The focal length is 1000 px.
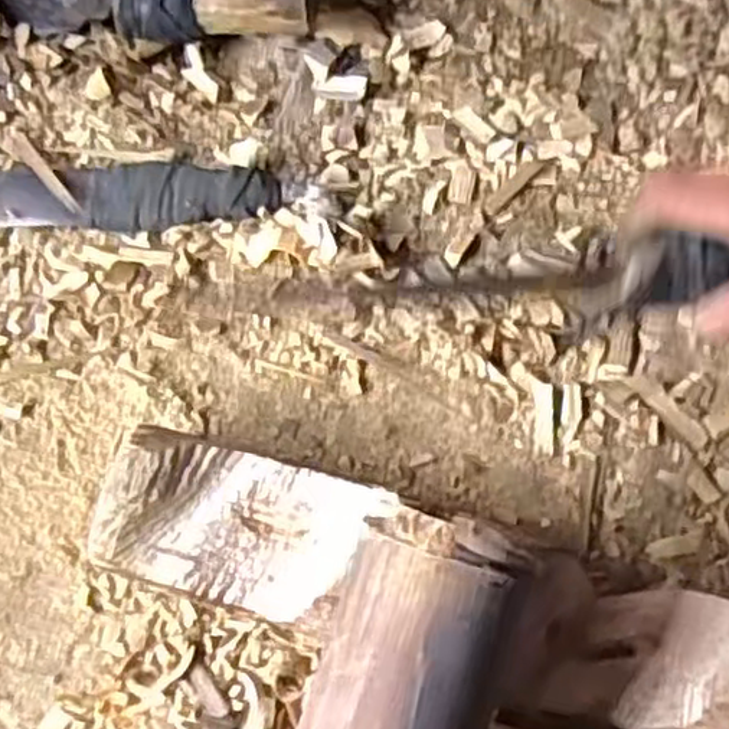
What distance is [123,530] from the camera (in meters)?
0.452

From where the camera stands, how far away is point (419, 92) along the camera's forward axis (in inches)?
22.55

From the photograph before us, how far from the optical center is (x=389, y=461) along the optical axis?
51.5 cm

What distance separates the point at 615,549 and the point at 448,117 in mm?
252

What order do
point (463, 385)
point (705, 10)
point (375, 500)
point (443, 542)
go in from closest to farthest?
point (443, 542) < point (375, 500) < point (463, 385) < point (705, 10)

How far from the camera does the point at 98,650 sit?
1.571 feet

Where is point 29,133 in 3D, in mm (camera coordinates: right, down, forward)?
(-189, -131, 555)

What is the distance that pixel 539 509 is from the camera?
511 mm

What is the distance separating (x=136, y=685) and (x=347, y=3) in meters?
0.397

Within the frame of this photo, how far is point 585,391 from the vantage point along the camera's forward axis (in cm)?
52.4

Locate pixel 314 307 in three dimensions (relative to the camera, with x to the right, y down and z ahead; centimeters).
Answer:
(-2.7, -3.0, 53.4)

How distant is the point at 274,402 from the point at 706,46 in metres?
0.319

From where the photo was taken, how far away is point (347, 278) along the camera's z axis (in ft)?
1.746

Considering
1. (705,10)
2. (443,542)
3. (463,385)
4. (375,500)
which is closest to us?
(443,542)

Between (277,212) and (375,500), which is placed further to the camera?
(277,212)

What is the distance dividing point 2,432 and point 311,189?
209mm

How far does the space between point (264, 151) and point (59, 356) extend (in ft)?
0.513

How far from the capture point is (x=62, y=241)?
1.768 ft

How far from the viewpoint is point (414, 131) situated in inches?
22.23

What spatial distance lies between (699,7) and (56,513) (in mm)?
453

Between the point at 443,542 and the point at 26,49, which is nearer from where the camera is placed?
the point at 443,542

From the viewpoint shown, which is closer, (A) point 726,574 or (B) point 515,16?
(A) point 726,574

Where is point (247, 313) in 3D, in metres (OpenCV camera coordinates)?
(-0.063, -0.027, 0.533)
